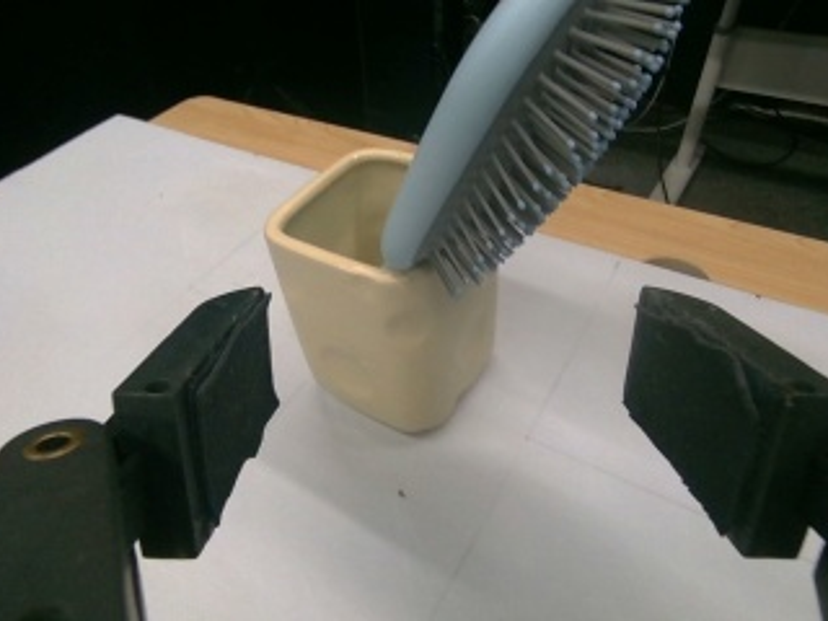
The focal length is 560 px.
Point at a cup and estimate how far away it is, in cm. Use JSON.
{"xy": [397, 322], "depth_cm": 21.5}
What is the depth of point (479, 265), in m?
0.171
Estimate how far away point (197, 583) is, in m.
0.238
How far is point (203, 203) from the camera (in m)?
0.446
